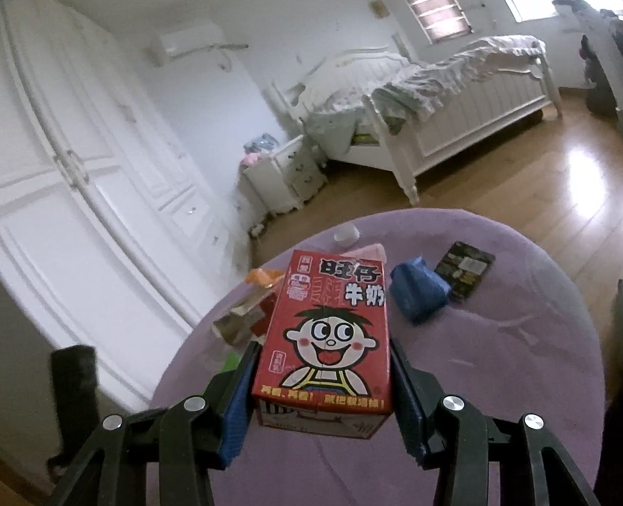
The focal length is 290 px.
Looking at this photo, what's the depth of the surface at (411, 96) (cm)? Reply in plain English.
The camera sees the surface at (411, 96) at a depth of 134.7 cm.
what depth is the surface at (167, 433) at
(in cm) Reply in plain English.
Looking through the camera, the surface at (167, 433) is about 5.7 cm away.
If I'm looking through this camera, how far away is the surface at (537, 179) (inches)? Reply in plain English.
From where the picture was taken, the surface at (537, 179) is about 45.9 in away.
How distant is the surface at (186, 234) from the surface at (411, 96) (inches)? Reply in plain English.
Going straight from the surface at (411, 96) to the surface at (186, 234) covers 53.9 in.
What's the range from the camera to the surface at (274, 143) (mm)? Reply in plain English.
Looking through the camera, the surface at (274, 143) is about 2929 mm away.
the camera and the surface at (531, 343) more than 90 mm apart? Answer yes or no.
yes
